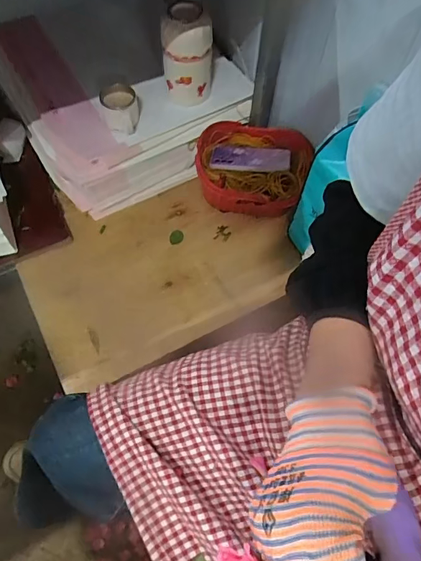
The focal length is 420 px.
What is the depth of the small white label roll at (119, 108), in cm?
79.7
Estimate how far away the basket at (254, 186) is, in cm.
89.5
